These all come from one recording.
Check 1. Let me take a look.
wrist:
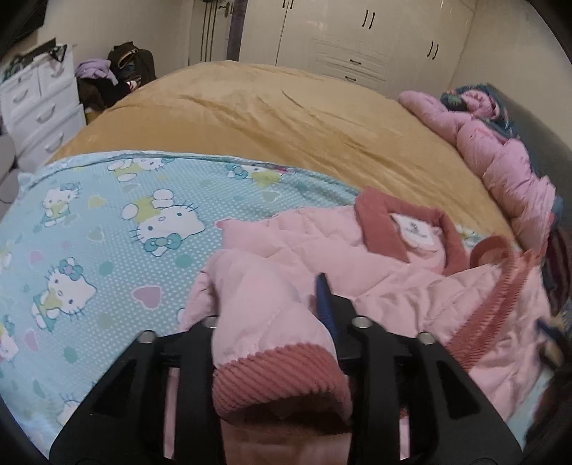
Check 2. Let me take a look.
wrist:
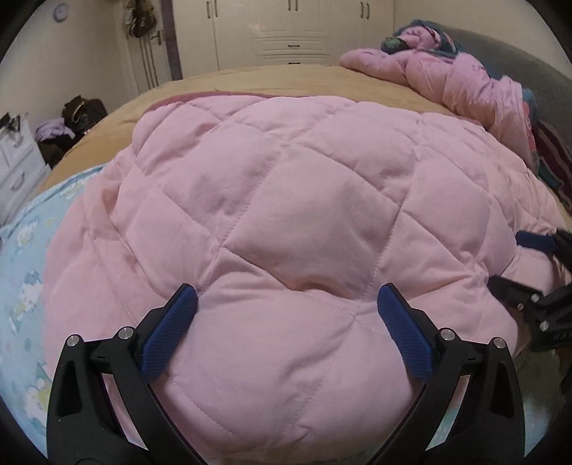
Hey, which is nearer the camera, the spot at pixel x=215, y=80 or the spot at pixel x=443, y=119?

The spot at pixel x=443, y=119, by the look of it.

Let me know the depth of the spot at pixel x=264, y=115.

I'd say 15.3 cm.

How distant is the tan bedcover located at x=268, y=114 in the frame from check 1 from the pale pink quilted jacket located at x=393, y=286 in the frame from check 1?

About 51.3 cm apart.

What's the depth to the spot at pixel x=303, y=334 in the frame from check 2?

Somewhere near 8.3 cm.

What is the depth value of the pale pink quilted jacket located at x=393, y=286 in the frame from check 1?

It's about 18.7 cm away.

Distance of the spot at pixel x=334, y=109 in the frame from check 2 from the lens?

Roughly 16.4 cm from the viewpoint.

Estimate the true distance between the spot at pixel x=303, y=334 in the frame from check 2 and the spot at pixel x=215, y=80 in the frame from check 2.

approx 115.4 cm

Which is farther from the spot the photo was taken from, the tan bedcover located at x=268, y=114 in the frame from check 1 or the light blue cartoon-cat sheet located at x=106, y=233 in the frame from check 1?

The tan bedcover, by depth.

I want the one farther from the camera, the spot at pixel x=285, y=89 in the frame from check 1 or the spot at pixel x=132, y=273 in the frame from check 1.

Farther: the spot at pixel x=285, y=89 in the frame from check 1

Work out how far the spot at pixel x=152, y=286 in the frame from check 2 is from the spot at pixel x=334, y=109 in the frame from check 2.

About 18.8 cm, straight-line.

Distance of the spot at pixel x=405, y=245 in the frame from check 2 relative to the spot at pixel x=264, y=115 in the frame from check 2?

Straight line: 13.4 cm.

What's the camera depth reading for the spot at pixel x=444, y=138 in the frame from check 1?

The depth is 91.5 cm.

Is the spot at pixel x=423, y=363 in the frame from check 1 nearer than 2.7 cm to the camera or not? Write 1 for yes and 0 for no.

0

